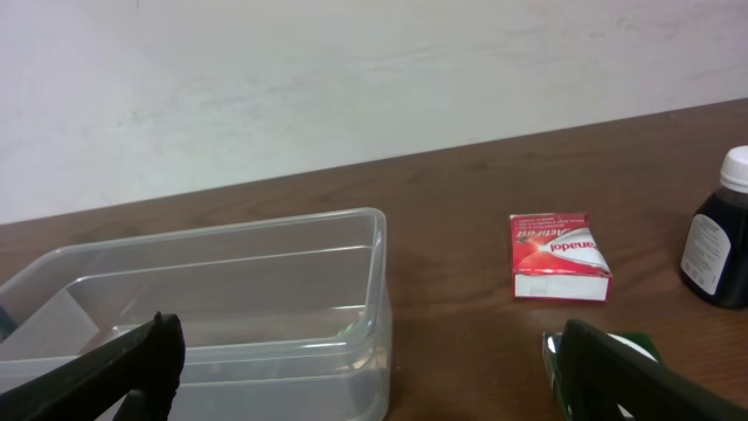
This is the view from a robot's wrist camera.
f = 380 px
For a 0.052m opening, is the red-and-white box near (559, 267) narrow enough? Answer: no
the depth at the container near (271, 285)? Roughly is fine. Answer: about 0.33m
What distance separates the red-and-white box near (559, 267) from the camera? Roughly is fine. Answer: about 0.29m
